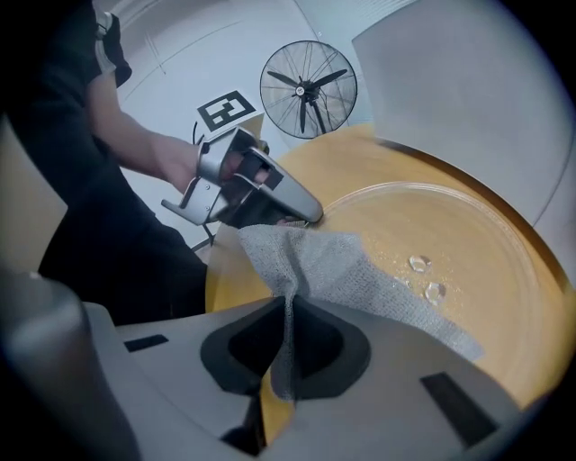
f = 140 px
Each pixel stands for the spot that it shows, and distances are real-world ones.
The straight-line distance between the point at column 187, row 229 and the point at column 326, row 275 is 192.2 cm.
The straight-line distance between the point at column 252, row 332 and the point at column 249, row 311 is 1.5 cm.
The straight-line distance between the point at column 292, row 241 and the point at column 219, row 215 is 9.1 cm.
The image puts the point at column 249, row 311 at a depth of 7.8 cm.
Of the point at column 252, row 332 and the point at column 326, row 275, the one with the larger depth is the point at column 326, row 275.
